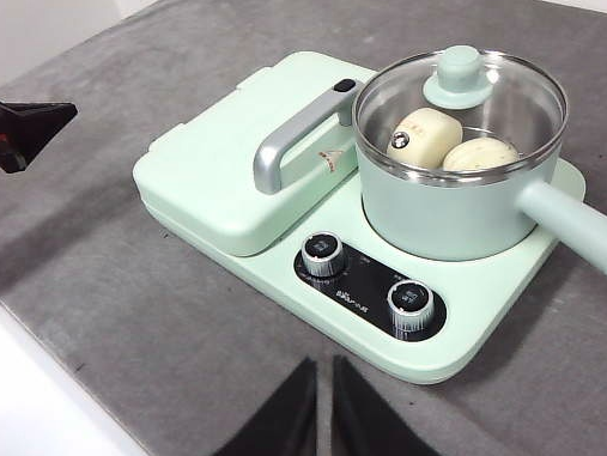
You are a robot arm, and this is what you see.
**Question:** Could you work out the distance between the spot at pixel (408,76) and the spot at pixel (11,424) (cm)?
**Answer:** 42.8 cm

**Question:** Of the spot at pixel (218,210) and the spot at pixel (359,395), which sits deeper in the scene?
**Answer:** the spot at pixel (218,210)

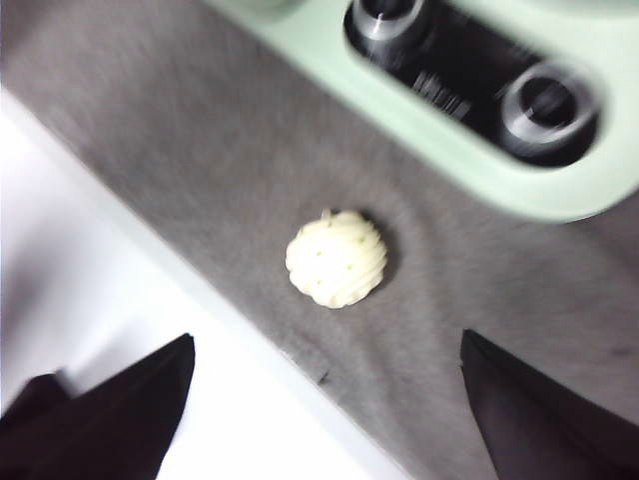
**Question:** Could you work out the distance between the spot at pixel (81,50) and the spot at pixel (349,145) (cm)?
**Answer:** 22.4 cm

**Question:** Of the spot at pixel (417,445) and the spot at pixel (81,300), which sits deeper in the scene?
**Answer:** the spot at pixel (81,300)

